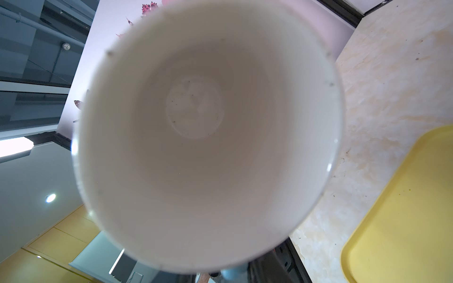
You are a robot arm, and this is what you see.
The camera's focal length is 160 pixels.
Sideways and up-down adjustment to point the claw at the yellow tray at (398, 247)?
Centering the claw on the yellow tray means moving it 255 mm right and 148 mm down.
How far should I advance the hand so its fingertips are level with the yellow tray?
The gripper's remaining advance to be level with the yellow tray is 78 mm.
